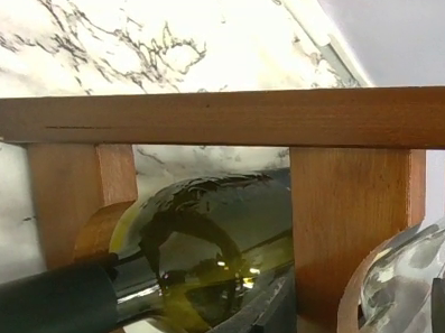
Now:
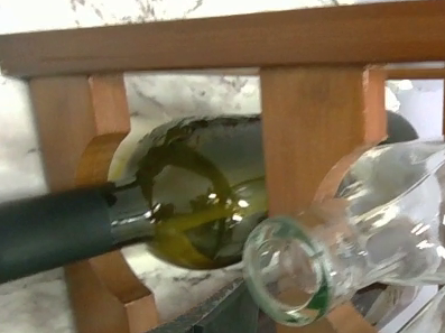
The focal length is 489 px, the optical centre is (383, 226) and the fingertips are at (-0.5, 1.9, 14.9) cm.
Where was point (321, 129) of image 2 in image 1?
[359, 211]
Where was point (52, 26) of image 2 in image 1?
[54, 88]
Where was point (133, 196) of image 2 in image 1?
[138, 268]
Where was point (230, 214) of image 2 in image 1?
[240, 281]
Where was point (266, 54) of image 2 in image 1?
[299, 134]
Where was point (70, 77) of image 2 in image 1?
[74, 145]
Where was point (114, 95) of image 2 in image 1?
[123, 164]
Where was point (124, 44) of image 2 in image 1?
[138, 115]
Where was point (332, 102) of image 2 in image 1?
[371, 184]
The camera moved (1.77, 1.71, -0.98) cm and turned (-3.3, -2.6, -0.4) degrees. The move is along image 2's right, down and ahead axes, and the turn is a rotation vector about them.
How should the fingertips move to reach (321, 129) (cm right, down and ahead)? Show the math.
Same point in image 1: (359, 211)
Lens distortion: small
Corrected for the turn = (359, 211) rotated by (3.3, 2.6, 0.4) degrees = (381, 183)
Parallax in x = 381 − 321 = 60 px
Pixels from centre = 381 − 383 = -2 px
Depth = (focal length × move right − pixels from centre × move ahead) ÷ parallax = (489 × 1.77 − (-2) × (-0.98)) ÷ 60 = (865.53 − 1.96) ÷ 60 = 863.57 ÷ 60 = 14.4 cm
Right of the camera = (x − centre x) × depth ÷ focal length = (321 − 383) × 14.4 ÷ 489 = -1.8 cm
Down from the camera = (y − centre y) × depth ÷ focal length = (129 − 226) × 14.4 ÷ 489 = -2.9 cm
From the fingertips = (right, down, depth) − fingertips = (-1.8, -2.9, 14.4) − (-0.5, 1.9, 14.9) = (-1.3, -4.8, -0.5) cm
Between the fingers? no
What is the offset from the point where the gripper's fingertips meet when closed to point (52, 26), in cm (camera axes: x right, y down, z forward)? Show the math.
Same point in image 1: (54, 88)
Lens distortion: small
Corrected for the turn = (54, 88) rotated by (3.3, 2.6, 0.4) degrees = (81, 59)
Parallax in y = 59 − 26 = 33 px
Pixels from centre = 59 − 226 = -167 px
Depth = (focal length × move down − pixels from centre × move ahead) ÷ parallax = (489 × 1.71 − (-167) × (-0.98)) ÷ 33 = (836.19 − 163.66) ÷ 33 = 672.53 ÷ 33 = 20.4 cm
Right of the camera ≈ -14.1 cm
Down from the camera ≈ -8.5 cm
From the fingertips = (right, down, depth) − fingertips = (-14.1, -8.5, 20.4) − (-0.5, 1.9, 14.9) = (-13.6, -10.4, 5.5) cm
Between the fingers? no
